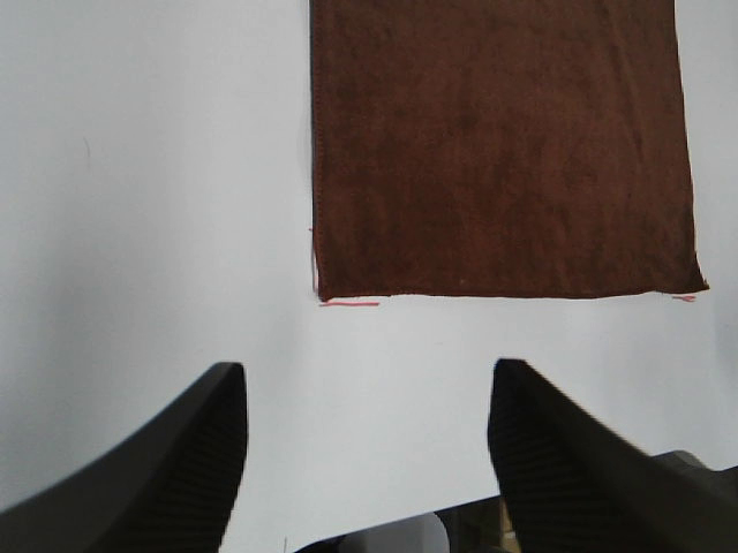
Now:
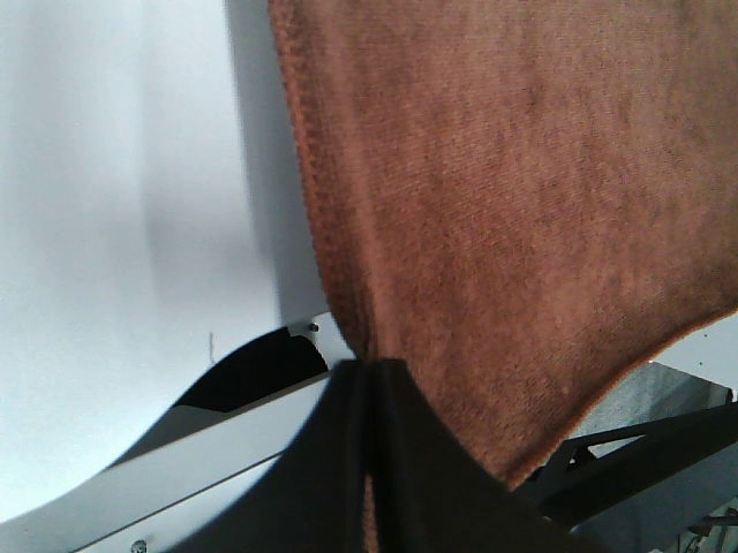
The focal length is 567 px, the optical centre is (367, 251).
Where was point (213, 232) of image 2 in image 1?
[289, 474]
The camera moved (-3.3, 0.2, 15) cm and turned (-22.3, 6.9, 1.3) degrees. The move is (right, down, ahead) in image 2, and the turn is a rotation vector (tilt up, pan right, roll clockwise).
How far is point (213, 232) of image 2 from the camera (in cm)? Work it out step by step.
Match in image 1: (289, 474)
Lens distortion: small
Corrected for the turn = (289, 474) rotated by (22.3, -6.9, -1.3) degrees = (228, 247)
Disparity in x = 228 - 213 = 15 px
Pixels from centre = 228 - 367 = -139 px
Depth = (focal length · move right - pixels from centre · move ahead) / disparity = (567 · (-3.3) - (-139) · 15) / 15 = (-1871.1 - (-2085)) / 15 = 213.9 / 15 = 14.3 cm
